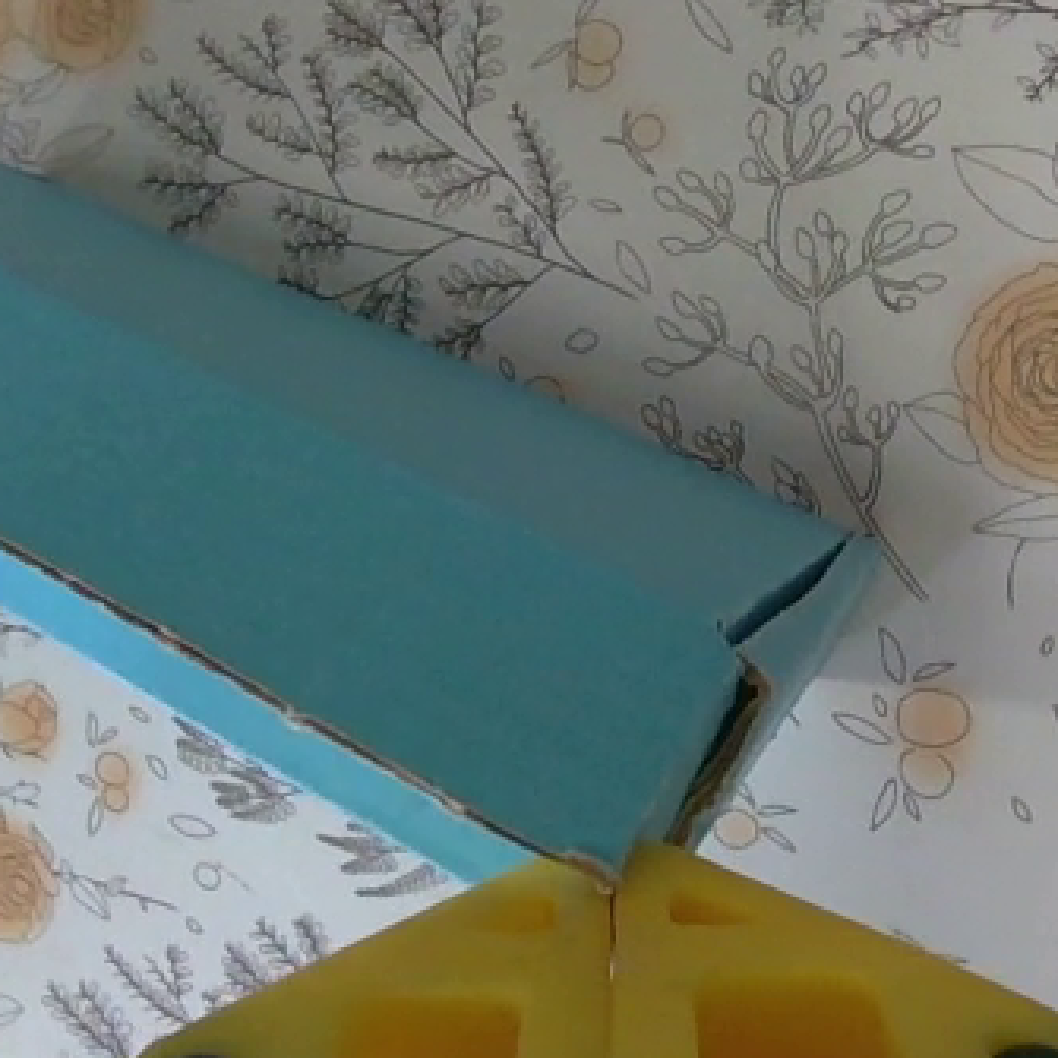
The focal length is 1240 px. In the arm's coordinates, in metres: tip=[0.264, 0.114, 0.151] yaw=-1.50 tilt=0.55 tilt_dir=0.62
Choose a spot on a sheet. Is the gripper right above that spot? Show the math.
Sheet: pixel (1015, 118)
Spot straight below the gripper: (831, 647)
Error right in the image ~ 0.035 m
Error up in the image ~ 0.094 m
Image right, in the arm's axes = (cos(yaw), sin(yaw)) = (cos(-1.50), sin(-1.50)) = (0.071, -0.997)
Image up, in the arm's axes = (-sin(yaw), cos(yaw)) = (0.997, 0.071)
Move = error right * image right + error up * image up = 0.035 * (0.071, -0.997) + 0.094 * (0.997, 0.071) = (0.096, -0.028) m
Target = tip + move = (0.264, 0.114) + (0.096, -0.028) = (0.360, 0.086) m
Distance to move = sqrt(0.096**2 + (-0.028)**2) = 0.100 m
Lined up (within 0.02 m)? 0.100 >= 0.02, so no
